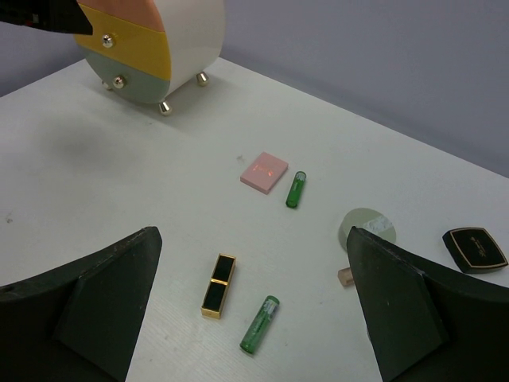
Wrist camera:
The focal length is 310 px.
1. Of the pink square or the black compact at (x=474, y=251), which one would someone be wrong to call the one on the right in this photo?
the pink square
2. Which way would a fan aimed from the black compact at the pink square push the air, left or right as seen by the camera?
left
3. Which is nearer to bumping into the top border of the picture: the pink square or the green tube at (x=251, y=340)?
the pink square
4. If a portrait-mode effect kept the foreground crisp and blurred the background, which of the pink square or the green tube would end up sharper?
the green tube
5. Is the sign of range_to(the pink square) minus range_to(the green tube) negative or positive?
positive
